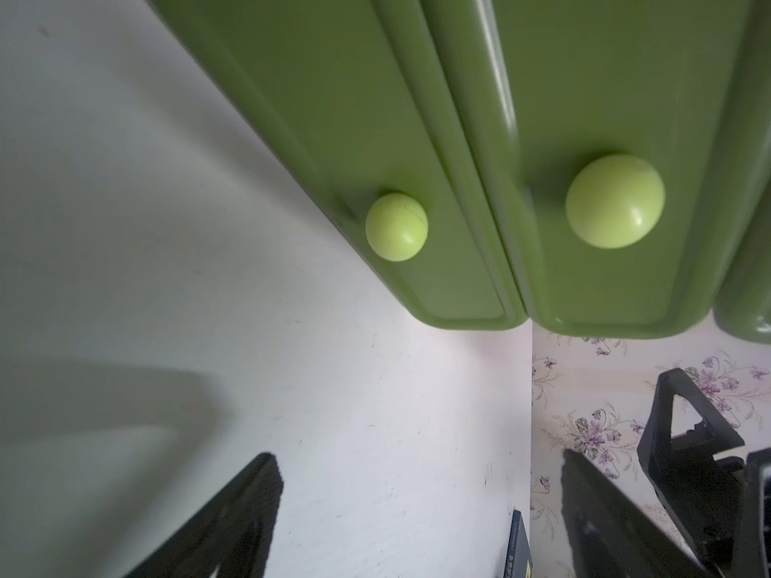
- Before grasping the drawer located at (x=358, y=125), what lateral and vertical alignment move is needed?
- 2.1cm left, then 8.4cm up
- Give the sideways, vertical and forward/back distances from the fingertips to the round knob located at (x=615, y=197).
- 5.0cm right, then 6.9cm up, then 2.4cm forward
- The drawer located at (x=358, y=125) is how far from the camera?
- 9.9cm
